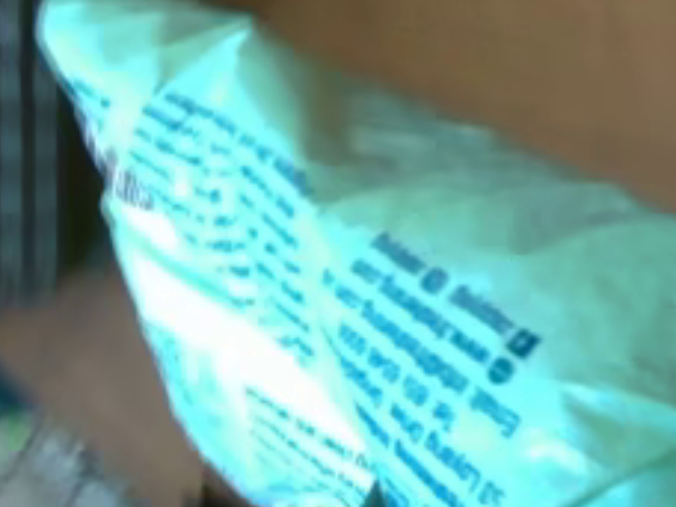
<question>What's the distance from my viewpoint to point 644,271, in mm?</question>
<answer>73 millimeters</answer>
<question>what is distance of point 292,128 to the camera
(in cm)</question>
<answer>9.8 centimeters</answer>
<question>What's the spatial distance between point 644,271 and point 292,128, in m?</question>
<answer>0.040 meters</answer>
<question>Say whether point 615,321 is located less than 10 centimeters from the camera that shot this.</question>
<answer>yes</answer>
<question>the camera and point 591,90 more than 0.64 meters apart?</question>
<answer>no</answer>
